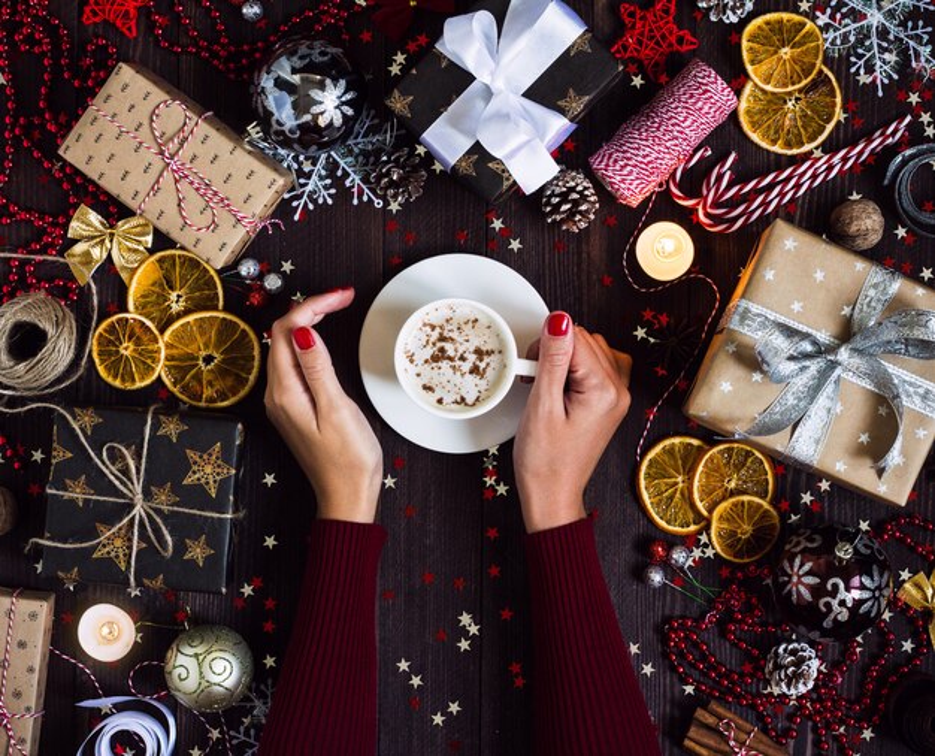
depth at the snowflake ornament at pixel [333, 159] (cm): 89.1
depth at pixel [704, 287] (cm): 88.8
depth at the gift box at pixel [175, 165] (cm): 86.2
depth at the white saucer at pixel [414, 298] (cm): 86.9
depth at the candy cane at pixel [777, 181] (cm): 87.8
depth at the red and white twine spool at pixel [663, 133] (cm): 83.6
